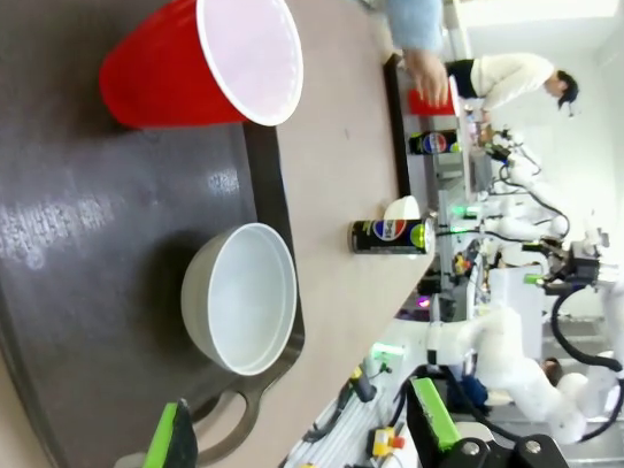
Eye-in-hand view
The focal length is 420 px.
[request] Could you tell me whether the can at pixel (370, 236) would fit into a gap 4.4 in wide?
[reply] Yes.
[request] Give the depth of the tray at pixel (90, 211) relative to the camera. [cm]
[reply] Approx. 24.1 cm.
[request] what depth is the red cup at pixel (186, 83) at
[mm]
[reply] Approx. 195 mm.
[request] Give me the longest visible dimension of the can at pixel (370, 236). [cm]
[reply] Approx. 12.1 cm.
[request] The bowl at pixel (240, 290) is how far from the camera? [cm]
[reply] Approx. 35.3 cm.
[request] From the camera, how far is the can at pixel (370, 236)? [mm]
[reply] Approx. 587 mm.
